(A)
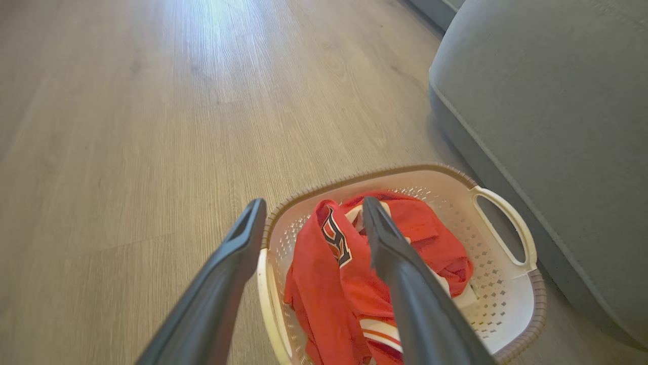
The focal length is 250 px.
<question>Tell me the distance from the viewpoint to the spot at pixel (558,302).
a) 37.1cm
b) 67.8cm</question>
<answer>a</answer>
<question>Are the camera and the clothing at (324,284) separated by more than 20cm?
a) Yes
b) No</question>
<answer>a</answer>
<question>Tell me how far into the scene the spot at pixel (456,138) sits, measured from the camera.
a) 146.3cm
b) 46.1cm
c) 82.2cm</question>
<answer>b</answer>
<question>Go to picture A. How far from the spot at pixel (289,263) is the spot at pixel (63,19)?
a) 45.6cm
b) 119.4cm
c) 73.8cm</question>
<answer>b</answer>
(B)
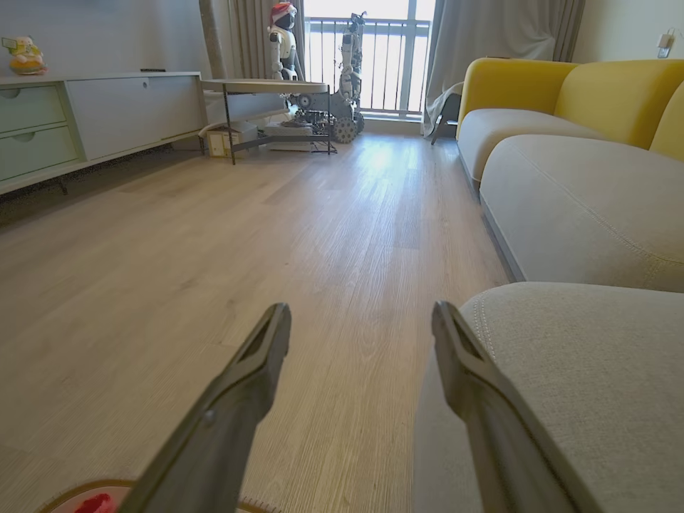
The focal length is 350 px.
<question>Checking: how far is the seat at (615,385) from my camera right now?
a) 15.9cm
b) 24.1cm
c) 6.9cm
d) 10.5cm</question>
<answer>b</answer>
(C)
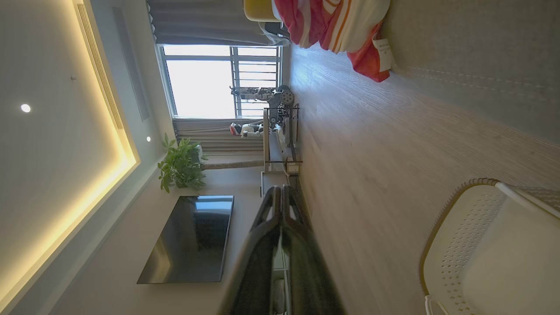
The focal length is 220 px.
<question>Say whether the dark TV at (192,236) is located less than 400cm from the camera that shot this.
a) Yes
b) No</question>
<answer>a</answer>
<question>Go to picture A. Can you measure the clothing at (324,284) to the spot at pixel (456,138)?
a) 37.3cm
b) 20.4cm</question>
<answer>a</answer>
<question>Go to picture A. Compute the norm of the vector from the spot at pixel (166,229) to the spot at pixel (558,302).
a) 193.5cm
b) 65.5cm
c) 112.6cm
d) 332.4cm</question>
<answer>b</answer>
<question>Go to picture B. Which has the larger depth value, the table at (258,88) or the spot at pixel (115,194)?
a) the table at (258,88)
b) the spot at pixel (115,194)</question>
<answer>a</answer>
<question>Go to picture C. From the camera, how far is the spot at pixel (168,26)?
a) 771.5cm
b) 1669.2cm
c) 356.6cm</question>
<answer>c</answer>
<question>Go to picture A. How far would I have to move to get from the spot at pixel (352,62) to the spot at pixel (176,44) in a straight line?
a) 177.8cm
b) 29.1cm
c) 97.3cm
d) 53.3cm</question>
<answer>d</answer>
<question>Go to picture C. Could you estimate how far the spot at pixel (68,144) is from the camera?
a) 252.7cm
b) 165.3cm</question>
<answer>a</answer>
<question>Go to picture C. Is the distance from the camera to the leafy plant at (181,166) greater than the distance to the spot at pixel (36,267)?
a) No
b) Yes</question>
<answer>b</answer>
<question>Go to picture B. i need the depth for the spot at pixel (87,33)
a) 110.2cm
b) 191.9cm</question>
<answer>b</answer>
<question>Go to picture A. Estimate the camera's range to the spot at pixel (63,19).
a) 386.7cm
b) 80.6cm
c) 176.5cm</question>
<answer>b</answer>
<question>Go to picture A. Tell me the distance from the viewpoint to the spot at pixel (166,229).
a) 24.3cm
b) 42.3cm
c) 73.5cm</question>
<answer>b</answer>
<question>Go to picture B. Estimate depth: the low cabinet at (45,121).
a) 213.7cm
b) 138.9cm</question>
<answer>b</answer>
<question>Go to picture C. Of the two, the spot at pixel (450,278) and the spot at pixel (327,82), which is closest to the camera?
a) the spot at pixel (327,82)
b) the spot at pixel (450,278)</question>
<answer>b</answer>
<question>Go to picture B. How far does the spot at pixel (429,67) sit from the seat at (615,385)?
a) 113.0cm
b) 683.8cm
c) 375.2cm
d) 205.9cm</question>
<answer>c</answer>
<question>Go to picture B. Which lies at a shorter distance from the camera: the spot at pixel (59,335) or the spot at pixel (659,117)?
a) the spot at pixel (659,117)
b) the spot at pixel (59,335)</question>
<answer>b</answer>
